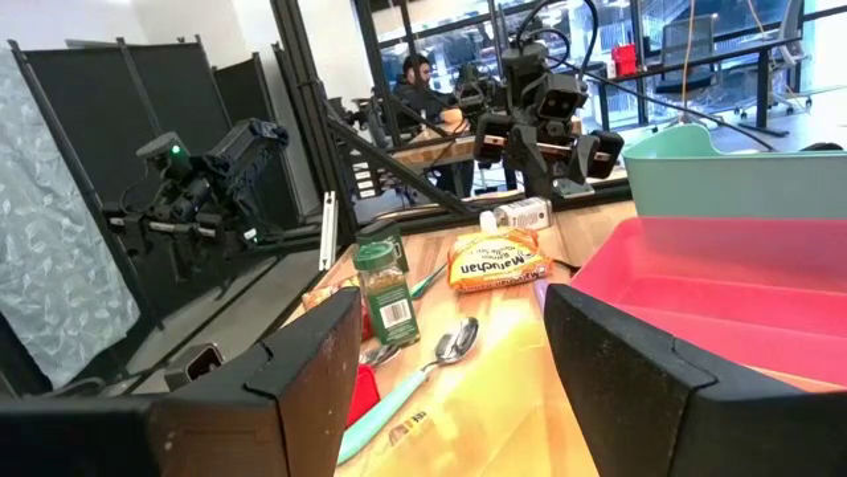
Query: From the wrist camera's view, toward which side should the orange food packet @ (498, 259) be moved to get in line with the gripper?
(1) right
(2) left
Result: 2
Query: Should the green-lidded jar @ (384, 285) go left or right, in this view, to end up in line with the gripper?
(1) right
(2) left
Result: 1
